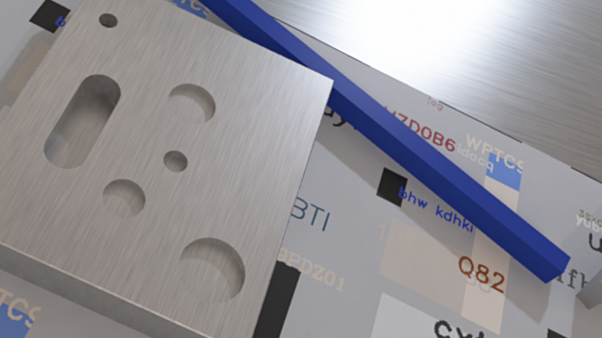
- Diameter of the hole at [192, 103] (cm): 2.1
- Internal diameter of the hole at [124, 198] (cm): 1.6
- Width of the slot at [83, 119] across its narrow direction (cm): 1.7
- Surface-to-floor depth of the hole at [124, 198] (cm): 0.4
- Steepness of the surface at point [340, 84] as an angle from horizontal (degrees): 1
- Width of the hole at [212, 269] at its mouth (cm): 2.5
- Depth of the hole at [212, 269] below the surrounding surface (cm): 0.4
